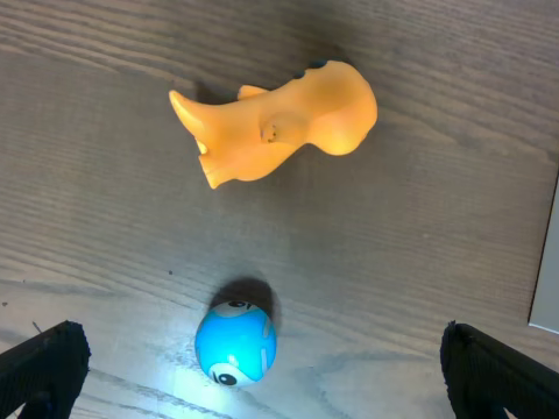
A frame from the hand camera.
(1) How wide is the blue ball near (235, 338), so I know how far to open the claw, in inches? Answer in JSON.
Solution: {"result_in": 2.2}
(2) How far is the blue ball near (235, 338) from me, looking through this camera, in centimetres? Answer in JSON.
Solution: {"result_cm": 25.2}
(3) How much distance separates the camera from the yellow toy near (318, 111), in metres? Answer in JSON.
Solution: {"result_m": 0.262}
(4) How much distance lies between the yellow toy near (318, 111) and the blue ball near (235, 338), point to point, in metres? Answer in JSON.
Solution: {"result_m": 0.164}
